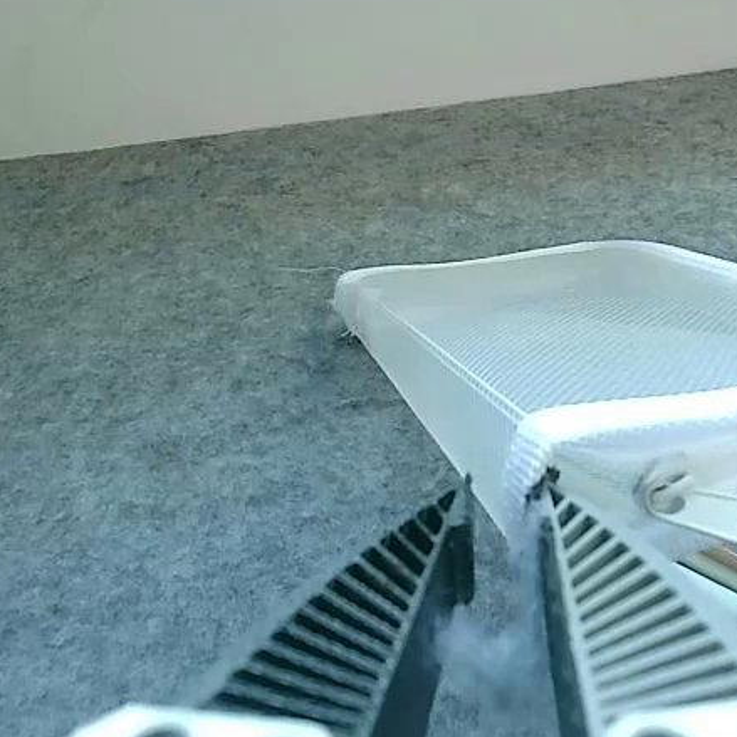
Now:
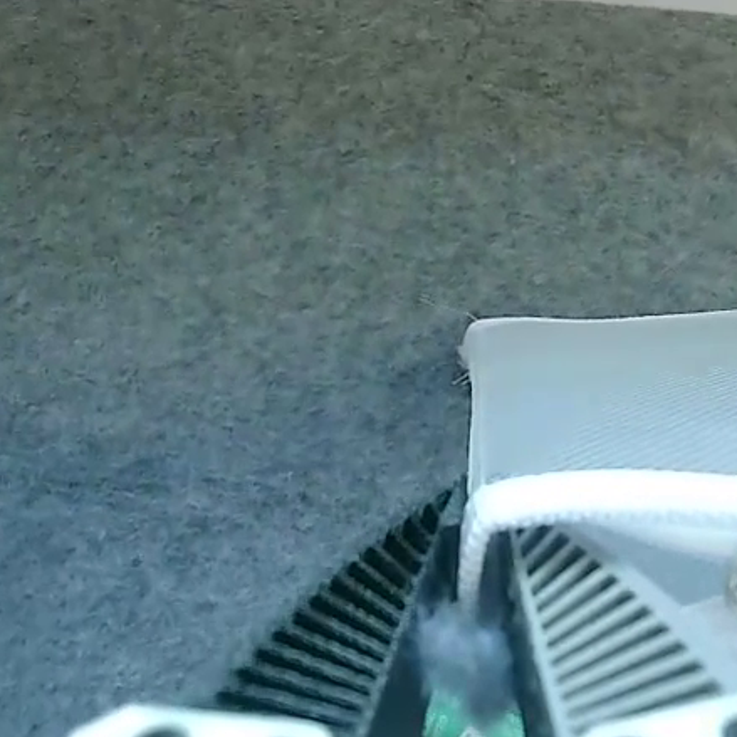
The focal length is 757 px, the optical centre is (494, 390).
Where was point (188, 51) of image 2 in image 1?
out of view
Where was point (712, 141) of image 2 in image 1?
[446, 193]
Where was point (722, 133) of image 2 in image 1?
[454, 185]
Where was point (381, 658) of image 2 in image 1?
on the gripper
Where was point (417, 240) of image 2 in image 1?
[168, 331]
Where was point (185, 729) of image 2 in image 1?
on the gripper
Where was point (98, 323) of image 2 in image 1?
out of view
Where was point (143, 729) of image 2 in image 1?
on the gripper
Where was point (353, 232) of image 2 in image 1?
[96, 340]
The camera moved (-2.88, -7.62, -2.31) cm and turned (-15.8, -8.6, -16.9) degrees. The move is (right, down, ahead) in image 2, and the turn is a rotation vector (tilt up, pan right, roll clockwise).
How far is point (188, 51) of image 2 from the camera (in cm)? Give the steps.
Same point in image 1: out of view, so can't triangulate
Depth ≈ 37.6 cm
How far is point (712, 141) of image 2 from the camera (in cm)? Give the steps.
Same point in image 1: (446, 193)
Lens distortion: small
Without the rotation = (446, 193) rotated by (15.8, 8.6, 16.9) degrees = (661, -42)
Shift in y = -42 - 141 = -183 px
Pixels from centre = -42 - 390 = -432 px
Depth = (focal length × move down - pixels from centre × move ahead) / shift = (757 × (-7.62) - (-432) × (-2.31)) / (-183) = (-5768.34 - 997.92) / (-183) = -6766.26 / (-183) = 37.0 cm
